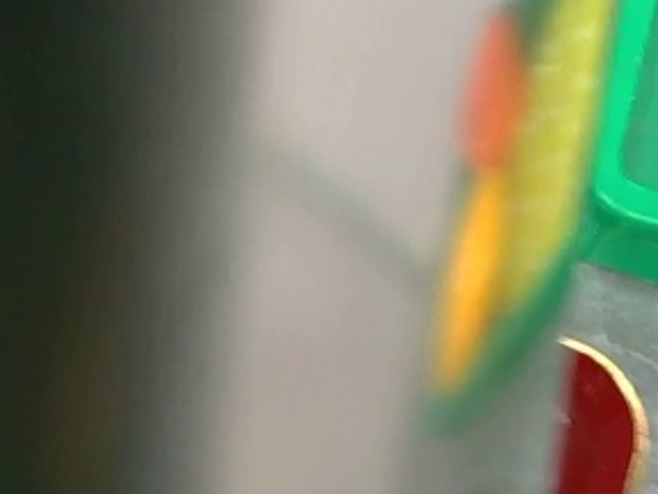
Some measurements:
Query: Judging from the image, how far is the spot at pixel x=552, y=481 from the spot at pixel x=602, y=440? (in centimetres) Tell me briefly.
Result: That's roughly 2.2 cm.
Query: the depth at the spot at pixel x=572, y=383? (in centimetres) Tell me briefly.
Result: 28.9 cm.
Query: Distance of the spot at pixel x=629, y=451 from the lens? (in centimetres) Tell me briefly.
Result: It's about 27.5 cm away.
